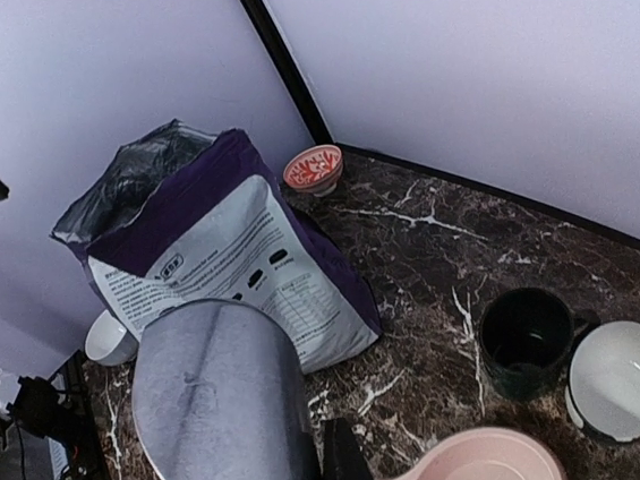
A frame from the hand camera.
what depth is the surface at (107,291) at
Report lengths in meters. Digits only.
0.343
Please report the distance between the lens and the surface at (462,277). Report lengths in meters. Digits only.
0.470
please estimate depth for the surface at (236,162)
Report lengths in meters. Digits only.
0.289
